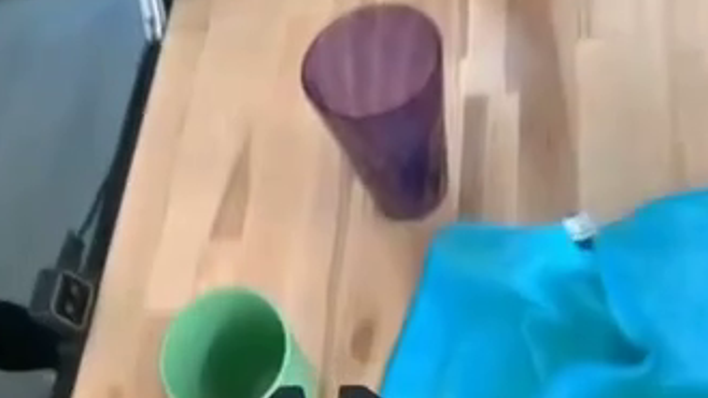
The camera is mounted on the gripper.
- teleop here, will the tumbler fit between the pads at 0.1m open?
= Yep.
- What is the real-world size of the tumbler at its longest, in metres? Leave out the unit.
= 0.146
- What's the as-the-crow-flies distance from the cloth at (x=601, y=358) to the green cup at (x=224, y=356), in metres? Leave out the unit.
= 0.252
- Work out how far the green cup is from the camera's viewpoint. I need it in metres. Leave out the unit.
= 0.497
- Say the depth of the tumbler. I need it in metres. Leave out the unit.
= 0.440
- Estimate depth: the cloth. I need it in metres. Leave out the unit.
= 0.455
